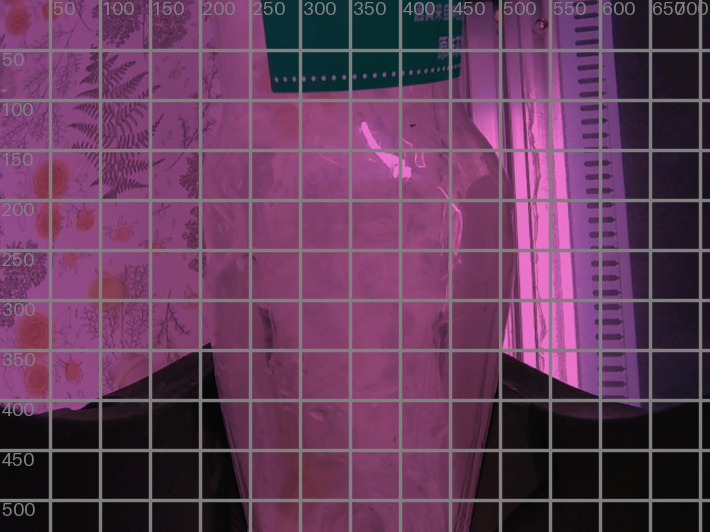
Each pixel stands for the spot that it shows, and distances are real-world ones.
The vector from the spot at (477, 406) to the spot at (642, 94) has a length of 36.0 cm.
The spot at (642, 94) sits 33.2 cm from the camera.
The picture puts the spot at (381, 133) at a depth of 6.3 cm.
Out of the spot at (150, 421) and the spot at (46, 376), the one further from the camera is the spot at (46, 376).
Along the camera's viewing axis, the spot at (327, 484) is 8.1 cm out.
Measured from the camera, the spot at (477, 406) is 8.0 cm away.
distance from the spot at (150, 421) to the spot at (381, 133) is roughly 5.3 cm
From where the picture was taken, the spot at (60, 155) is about 41.5 cm away.
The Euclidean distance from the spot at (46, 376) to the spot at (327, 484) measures 42.3 cm.
